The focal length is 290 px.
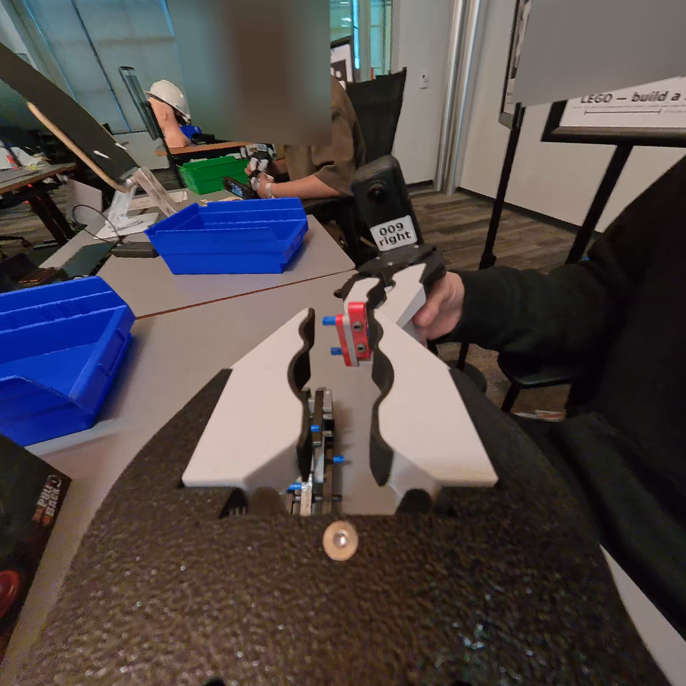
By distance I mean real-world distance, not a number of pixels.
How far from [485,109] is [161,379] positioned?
3789 mm

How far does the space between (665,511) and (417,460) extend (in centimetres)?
32.5

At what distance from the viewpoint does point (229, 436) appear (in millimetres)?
73

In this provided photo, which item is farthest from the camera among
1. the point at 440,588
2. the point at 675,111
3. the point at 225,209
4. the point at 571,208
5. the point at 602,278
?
the point at 571,208

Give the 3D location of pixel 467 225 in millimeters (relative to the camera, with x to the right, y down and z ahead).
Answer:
(1160, -1087, 2673)

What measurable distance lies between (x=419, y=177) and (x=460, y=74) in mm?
1022

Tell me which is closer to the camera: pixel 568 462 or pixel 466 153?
pixel 568 462

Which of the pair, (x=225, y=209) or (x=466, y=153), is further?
(x=466, y=153)

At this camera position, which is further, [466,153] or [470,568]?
[466,153]

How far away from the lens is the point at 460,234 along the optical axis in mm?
2535

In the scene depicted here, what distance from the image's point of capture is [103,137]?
90.1 centimetres

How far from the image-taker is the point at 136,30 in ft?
14.73

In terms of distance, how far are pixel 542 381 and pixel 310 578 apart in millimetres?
433

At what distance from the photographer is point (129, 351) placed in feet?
1.46

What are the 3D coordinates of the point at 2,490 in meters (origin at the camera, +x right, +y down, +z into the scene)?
(-0.264, 0.114, 0.223)

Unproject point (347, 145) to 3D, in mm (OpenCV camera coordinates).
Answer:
(12, -591, 861)

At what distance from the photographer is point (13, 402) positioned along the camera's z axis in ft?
0.92

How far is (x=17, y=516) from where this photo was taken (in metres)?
0.23

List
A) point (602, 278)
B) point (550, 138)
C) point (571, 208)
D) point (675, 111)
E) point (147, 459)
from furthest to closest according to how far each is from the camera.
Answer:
point (571, 208) → point (550, 138) → point (675, 111) → point (602, 278) → point (147, 459)

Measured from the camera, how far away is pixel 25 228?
354.5 cm

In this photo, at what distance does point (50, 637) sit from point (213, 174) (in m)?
1.55

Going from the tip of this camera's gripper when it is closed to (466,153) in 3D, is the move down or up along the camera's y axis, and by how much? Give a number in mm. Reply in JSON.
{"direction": "up", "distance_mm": 2125}

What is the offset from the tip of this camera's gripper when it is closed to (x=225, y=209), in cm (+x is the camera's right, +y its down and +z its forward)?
(-30.3, -32.9, 58.7)

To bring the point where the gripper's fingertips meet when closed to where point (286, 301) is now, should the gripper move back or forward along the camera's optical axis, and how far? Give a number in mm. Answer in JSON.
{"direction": "forward", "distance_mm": 366}

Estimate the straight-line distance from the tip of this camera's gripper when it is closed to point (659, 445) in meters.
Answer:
0.32

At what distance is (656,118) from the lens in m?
0.45

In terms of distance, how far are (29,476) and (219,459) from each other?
314mm
